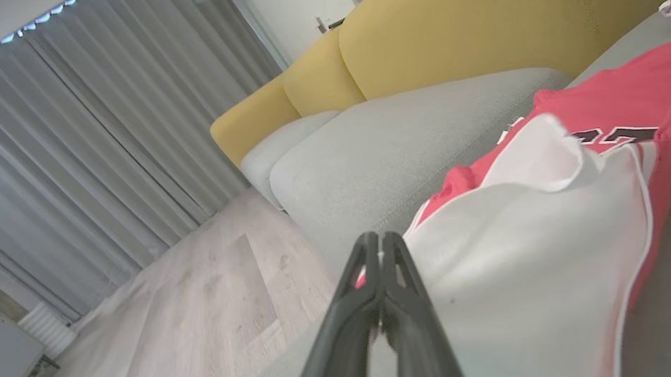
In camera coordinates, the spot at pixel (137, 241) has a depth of 323 centimetres.
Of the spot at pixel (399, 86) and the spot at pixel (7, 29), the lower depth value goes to the spot at pixel (399, 86).
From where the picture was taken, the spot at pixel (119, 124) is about 311 centimetres away.
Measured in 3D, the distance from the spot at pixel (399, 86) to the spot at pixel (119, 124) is 272 centimetres.
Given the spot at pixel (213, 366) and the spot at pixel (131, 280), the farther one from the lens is the spot at pixel (131, 280).
